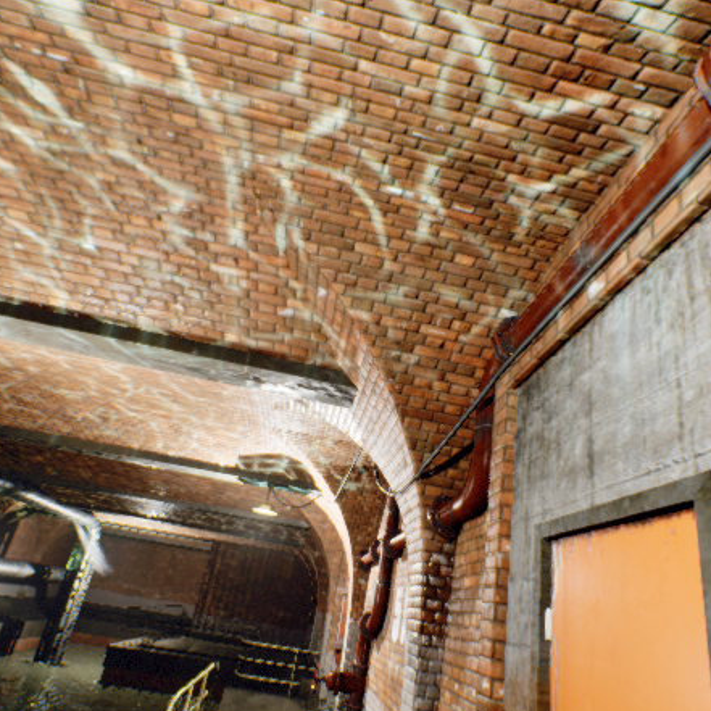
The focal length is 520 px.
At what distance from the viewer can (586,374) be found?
2.55 meters

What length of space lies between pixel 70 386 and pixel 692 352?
8057mm

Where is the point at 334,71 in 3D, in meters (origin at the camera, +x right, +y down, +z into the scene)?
(-0.10, -1.39, 2.69)

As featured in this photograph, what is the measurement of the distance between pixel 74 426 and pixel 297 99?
796cm

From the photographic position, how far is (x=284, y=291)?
4279mm

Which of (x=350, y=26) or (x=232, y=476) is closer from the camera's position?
(x=350, y=26)

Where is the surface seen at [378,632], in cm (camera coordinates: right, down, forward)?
(32, 385, 682)

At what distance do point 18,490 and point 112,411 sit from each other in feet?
33.8

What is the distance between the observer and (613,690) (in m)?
1.81

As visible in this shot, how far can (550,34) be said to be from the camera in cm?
230

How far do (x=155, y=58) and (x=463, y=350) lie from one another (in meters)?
2.75

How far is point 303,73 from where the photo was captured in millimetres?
2735

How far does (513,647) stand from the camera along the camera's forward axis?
2631 millimetres

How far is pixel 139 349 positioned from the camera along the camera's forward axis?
4947 mm

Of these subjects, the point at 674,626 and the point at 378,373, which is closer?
the point at 674,626

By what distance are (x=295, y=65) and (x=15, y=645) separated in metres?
26.9

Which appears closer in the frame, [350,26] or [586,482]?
[586,482]

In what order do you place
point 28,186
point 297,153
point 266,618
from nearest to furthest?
point 297,153
point 28,186
point 266,618

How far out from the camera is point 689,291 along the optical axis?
6.28ft

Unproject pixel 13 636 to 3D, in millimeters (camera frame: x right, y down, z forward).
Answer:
(-13980, 11582, 20850)

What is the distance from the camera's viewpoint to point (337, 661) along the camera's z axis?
9623 millimetres

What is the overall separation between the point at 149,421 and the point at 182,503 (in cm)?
613

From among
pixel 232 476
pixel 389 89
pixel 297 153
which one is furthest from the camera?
pixel 232 476
